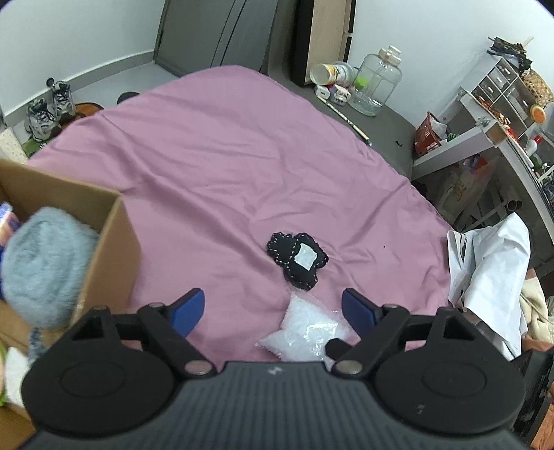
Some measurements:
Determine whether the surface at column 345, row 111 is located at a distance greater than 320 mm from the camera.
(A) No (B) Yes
(B)
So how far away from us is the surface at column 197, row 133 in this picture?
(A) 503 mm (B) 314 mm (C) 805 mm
(B)
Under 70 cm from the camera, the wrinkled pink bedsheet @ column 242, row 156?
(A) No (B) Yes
(B)
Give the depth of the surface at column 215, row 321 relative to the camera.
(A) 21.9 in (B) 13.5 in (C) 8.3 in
(C)
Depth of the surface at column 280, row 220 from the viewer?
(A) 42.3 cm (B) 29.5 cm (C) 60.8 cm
(B)
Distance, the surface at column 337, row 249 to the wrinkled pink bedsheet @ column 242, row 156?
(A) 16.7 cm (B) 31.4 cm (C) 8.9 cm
(A)
